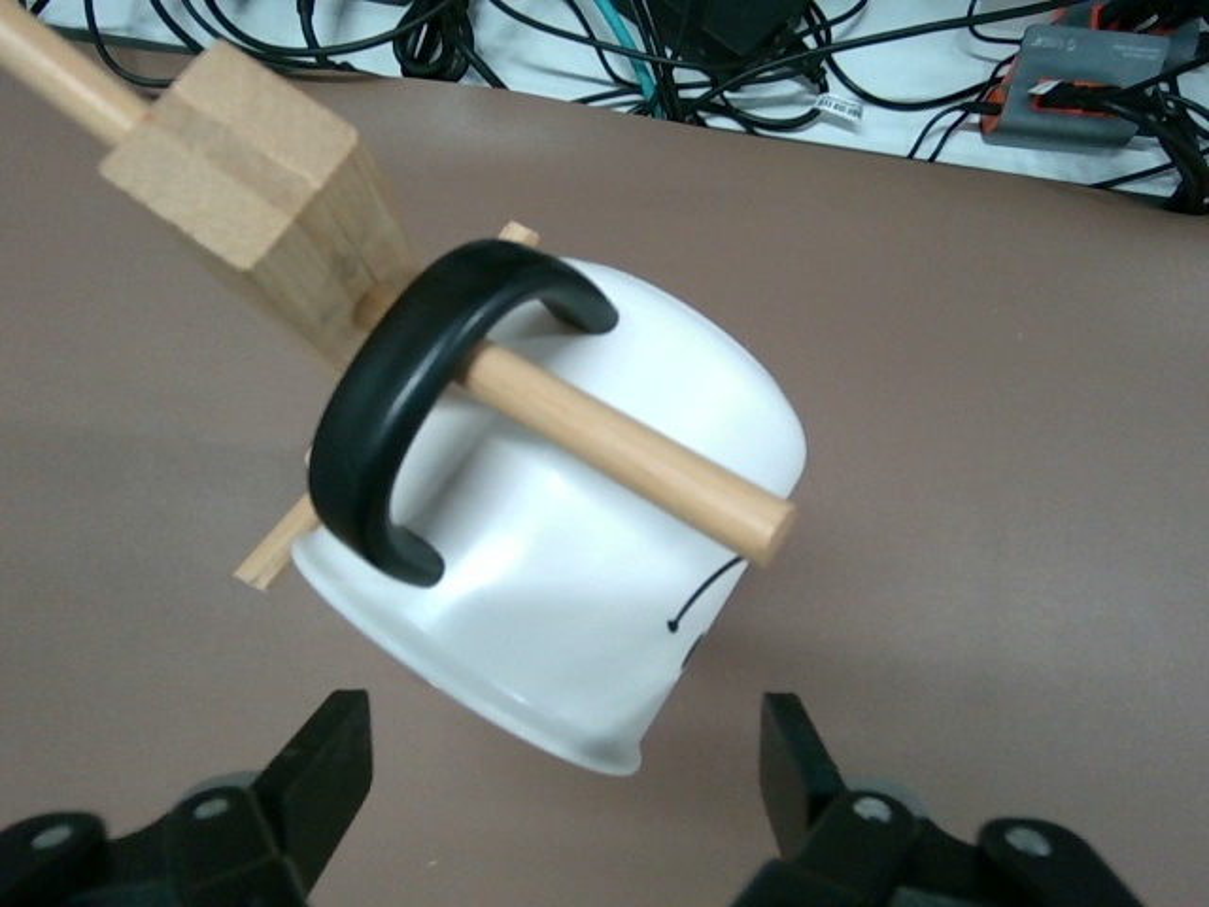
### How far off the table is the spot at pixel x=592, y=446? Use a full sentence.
The spot at pixel x=592, y=446 is 0.325m above the table.

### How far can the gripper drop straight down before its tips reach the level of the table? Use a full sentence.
The tool tip's height over the table is 0.255m.

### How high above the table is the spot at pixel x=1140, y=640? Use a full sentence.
Measured up from the table, the spot at pixel x=1140, y=640 is at 0.000m.

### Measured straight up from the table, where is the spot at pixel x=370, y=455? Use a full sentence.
The spot at pixel x=370, y=455 is 0.322m above the table.

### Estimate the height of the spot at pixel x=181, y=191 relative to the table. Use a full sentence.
Relative to the table, the height of the spot at pixel x=181, y=191 is 0.340m.

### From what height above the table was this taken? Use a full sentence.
The camera is 0.429m above the table.

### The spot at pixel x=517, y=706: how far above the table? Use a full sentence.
Relative to the table, the height of the spot at pixel x=517, y=706 is 0.288m.

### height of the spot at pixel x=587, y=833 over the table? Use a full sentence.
The spot at pixel x=587, y=833 is 0.000m above the table.

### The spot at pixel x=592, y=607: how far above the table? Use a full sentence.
The spot at pixel x=592, y=607 is 0.287m above the table.

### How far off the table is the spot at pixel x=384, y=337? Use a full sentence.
The spot at pixel x=384, y=337 is 0.323m above the table.

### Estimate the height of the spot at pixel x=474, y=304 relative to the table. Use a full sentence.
Measured up from the table, the spot at pixel x=474, y=304 is at 0.324m.

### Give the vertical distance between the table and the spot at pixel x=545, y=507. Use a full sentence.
Measured up from the table, the spot at pixel x=545, y=507 is at 0.291m.

